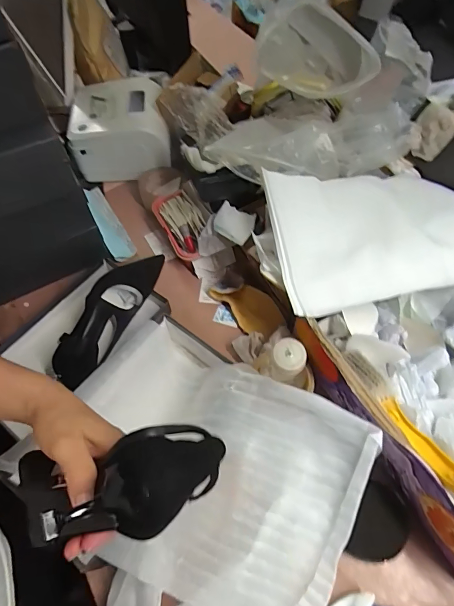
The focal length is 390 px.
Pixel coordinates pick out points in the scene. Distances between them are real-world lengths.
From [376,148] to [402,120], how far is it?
64mm

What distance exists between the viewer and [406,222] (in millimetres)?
577

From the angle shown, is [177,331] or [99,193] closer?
[177,331]

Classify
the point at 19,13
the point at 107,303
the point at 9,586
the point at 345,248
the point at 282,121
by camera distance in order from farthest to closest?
the point at 19,13 > the point at 282,121 > the point at 107,303 > the point at 345,248 > the point at 9,586

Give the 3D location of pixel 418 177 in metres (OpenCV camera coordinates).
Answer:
(0.335, -0.219, 0.675)

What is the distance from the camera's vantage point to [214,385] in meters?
0.52

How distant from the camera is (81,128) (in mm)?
726

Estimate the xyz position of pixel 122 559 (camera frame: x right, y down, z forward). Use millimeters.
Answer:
(-112, 276, 415)

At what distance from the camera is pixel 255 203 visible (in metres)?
0.66

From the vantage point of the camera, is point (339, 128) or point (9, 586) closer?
point (9, 586)

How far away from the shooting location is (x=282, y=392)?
18.81 inches

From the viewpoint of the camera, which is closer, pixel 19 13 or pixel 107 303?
pixel 107 303

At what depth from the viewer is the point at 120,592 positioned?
17.32 inches

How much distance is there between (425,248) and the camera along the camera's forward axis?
55.2 centimetres

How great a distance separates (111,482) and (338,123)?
64.9 cm

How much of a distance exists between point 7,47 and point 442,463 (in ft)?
2.16

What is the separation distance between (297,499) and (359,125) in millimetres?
570

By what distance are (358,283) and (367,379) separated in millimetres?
128

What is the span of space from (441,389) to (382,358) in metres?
0.09

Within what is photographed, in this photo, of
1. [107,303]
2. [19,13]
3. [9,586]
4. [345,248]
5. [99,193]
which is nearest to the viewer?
[9,586]

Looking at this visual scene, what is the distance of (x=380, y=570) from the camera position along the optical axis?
0.49 m

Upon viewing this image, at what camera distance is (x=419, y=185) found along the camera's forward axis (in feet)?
2.12

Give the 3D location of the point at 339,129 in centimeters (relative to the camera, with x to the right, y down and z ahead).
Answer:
(19.2, -29.6, 65.9)
